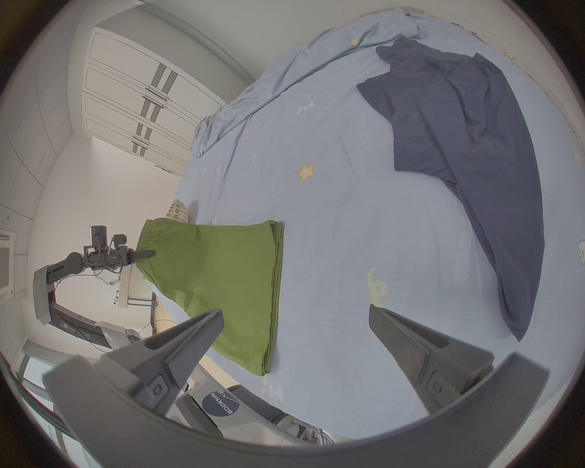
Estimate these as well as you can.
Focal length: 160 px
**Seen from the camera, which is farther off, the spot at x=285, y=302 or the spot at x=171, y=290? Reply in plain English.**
The spot at x=171, y=290 is farther.

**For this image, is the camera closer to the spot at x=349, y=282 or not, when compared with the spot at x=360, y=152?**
yep

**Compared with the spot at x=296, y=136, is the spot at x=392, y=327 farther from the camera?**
nope

